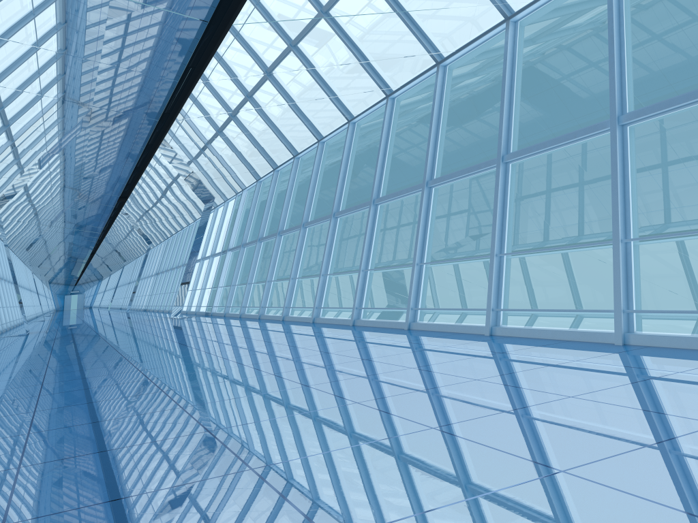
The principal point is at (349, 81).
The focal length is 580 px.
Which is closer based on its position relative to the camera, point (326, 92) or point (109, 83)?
point (109, 83)

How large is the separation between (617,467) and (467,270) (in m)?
40.4

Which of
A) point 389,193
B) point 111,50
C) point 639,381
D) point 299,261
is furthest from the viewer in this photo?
point 389,193

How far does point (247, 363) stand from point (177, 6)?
408cm

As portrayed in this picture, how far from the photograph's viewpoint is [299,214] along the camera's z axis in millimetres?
33873

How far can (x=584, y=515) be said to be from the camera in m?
1.91

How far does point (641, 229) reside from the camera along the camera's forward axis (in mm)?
50090

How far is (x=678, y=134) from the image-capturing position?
176 ft

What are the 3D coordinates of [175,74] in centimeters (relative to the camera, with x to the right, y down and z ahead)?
(-231, -10, 769)

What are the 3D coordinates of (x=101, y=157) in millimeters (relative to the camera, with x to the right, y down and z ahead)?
(-5263, 1616, 12292)

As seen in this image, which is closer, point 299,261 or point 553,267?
point 299,261

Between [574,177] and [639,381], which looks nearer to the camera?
[639,381]

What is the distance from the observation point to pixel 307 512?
214 cm

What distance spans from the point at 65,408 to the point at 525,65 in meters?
51.3

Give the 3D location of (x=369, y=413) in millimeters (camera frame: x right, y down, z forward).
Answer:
(130, 2072, 3600)

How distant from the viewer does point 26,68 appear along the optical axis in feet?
26.2

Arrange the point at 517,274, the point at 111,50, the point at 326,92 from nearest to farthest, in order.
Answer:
1. the point at 111,50
2. the point at 326,92
3. the point at 517,274

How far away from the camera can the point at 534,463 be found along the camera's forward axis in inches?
96.2

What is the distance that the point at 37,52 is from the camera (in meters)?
7.43

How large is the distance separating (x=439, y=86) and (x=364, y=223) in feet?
85.2

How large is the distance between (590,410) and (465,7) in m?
5.53

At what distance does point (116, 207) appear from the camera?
18941 millimetres

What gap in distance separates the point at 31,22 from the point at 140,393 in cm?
419
